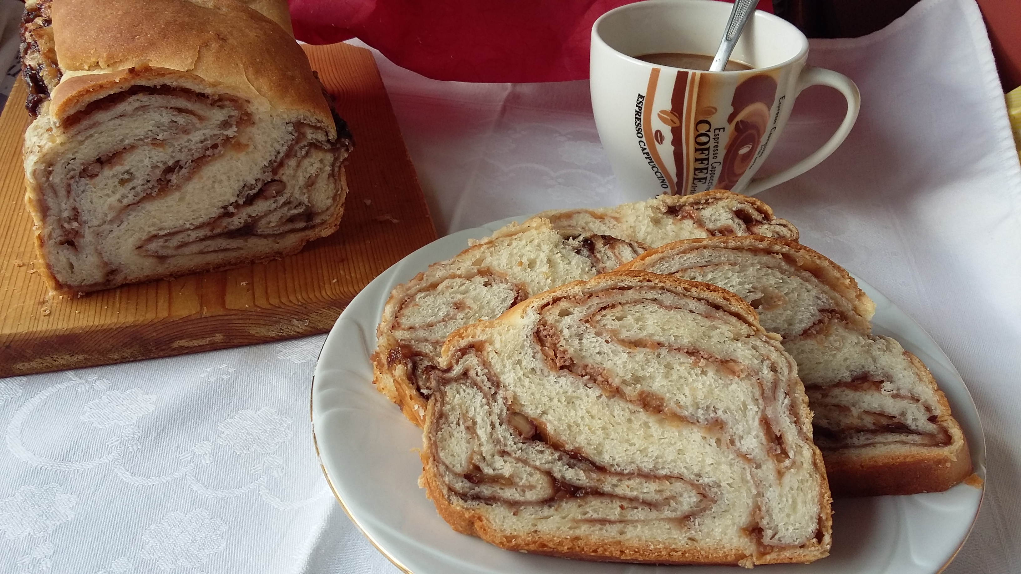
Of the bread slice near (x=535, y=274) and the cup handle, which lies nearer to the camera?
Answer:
I'd say the bread slice.
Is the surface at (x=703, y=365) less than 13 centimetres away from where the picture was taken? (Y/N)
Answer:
N.
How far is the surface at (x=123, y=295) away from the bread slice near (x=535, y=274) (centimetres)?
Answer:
Just about 14.1 centimetres.
